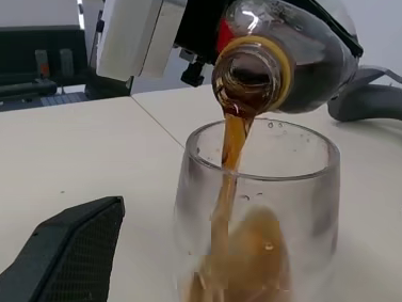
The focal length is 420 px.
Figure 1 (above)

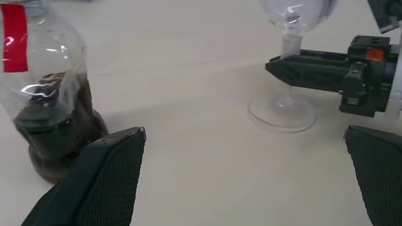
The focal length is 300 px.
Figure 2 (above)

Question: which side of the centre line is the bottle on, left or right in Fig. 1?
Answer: right

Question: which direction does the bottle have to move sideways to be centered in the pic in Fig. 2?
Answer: right

